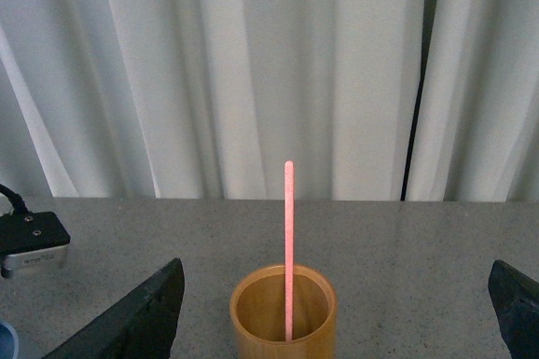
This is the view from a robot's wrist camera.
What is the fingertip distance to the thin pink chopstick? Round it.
It measures 20 cm.
